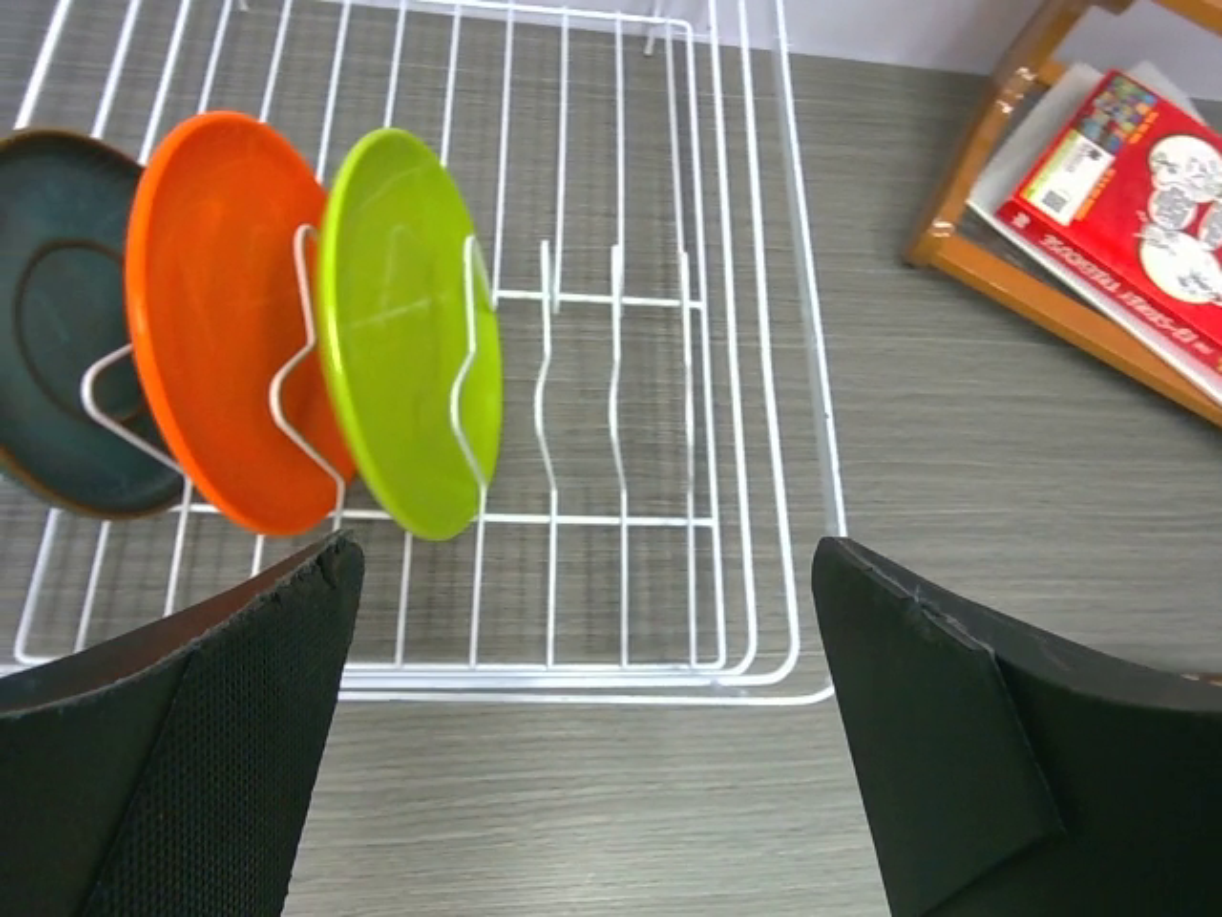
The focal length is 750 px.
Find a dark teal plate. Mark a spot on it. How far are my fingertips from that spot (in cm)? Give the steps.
Where the fingertips would meet: pixel (596, 554), depth ≈ 14.9 cm
Dark teal plate: pixel (67, 325), depth ≈ 25.6 cm
Forward = object depth - fingertip depth = 25.6 - 14.9 = 10.7 cm
Right of the fingertips ≈ -18.5 cm
Down from the fingertips ≈ -6.6 cm
Distance = sqrt(forward^2 + right^2 + down^2) = sqrt(10.7^2 + (-18.5)^2 + (-6.6)^2) = 22.4 cm
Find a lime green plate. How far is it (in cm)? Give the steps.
Pixel: (411, 354)
Edge pixels: (361, 137), (453, 538)
Span in pixels = sqrt((453 - 361)^2 + (538 - 137)^2) = 411 px
Actual span ≈ 14.2 cm
Distance = focal length * actual span / span in pixels = 750 * 14.2 / 411 = 25.9 cm
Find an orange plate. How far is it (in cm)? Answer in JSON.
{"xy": [230, 314], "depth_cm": 25.2}
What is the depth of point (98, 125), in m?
0.375
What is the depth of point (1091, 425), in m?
0.399
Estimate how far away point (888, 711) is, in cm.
11.3
